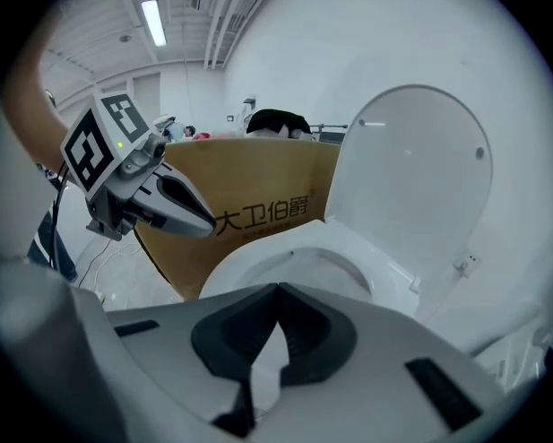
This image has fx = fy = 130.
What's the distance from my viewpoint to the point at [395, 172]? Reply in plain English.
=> About 232 mm.
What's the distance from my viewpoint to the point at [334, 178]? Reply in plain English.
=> About 381 mm.
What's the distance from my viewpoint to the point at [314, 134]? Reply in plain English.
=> About 508 mm.
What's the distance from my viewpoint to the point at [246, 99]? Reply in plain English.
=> About 1253 mm.
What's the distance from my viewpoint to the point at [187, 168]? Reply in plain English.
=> About 269 mm.
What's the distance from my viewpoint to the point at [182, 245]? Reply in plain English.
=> About 360 mm.
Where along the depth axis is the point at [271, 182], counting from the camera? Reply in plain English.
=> About 404 mm.
